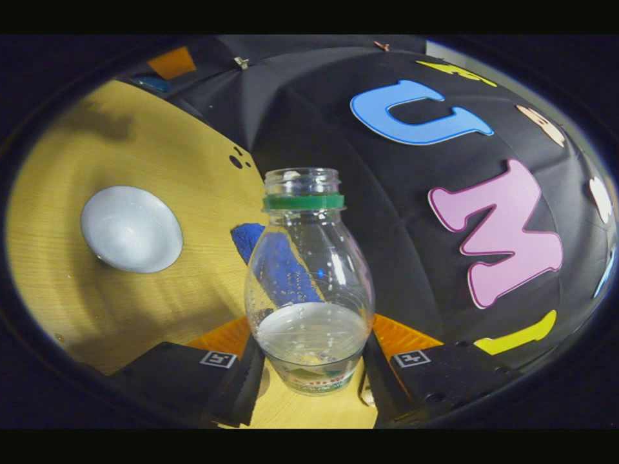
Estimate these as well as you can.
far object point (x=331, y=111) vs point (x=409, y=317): point (x=331, y=111)
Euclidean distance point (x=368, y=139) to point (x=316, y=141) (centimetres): 13.0
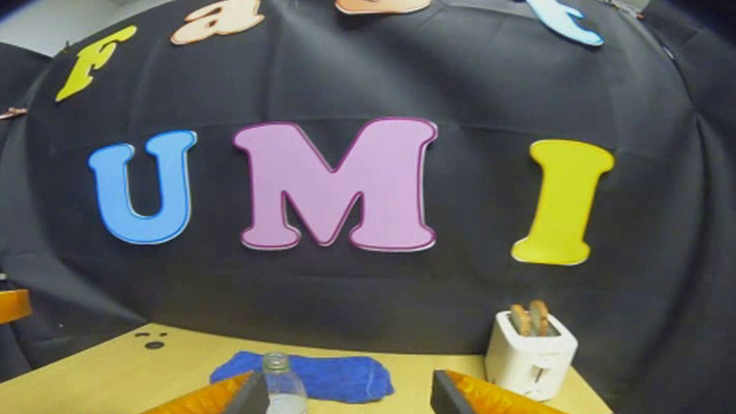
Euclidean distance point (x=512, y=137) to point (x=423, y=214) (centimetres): 23.3
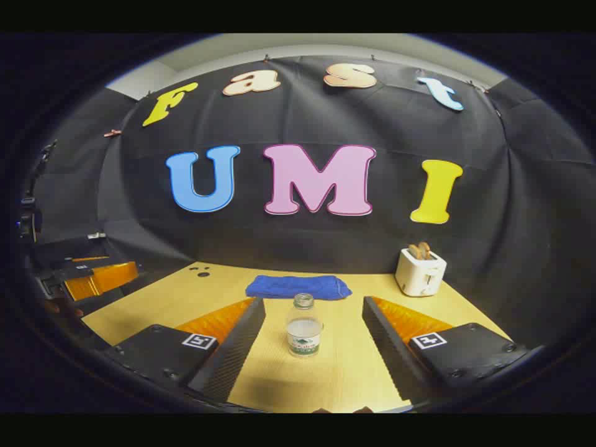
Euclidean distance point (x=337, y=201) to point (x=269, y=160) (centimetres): 28.4
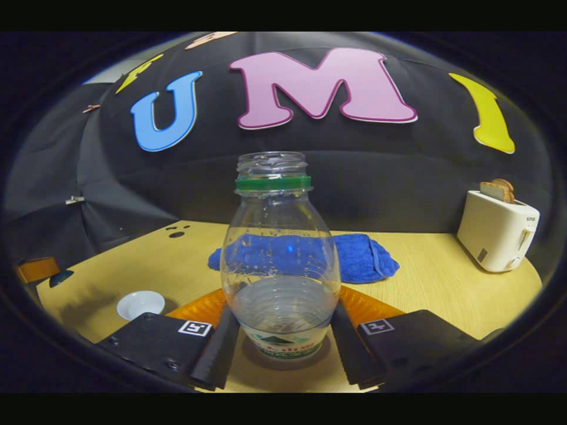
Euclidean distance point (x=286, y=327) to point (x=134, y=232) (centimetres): 78.6
